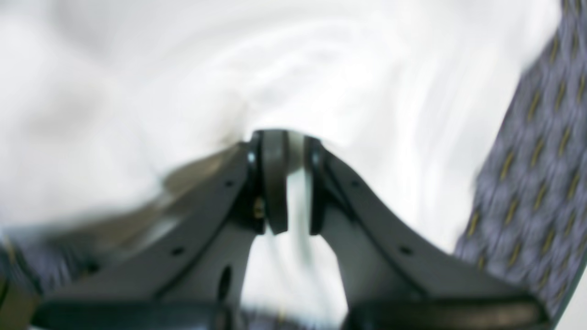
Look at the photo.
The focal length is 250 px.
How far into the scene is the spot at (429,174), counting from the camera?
About 14.3 centimetres.
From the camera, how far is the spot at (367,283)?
About 6.7 centimetres.
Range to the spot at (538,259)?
About 17.6 centimetres.
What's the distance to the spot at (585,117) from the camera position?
About 17.0 centimetres.
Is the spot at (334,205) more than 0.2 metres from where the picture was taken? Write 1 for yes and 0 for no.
0
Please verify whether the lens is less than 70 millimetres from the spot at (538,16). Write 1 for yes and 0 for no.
0
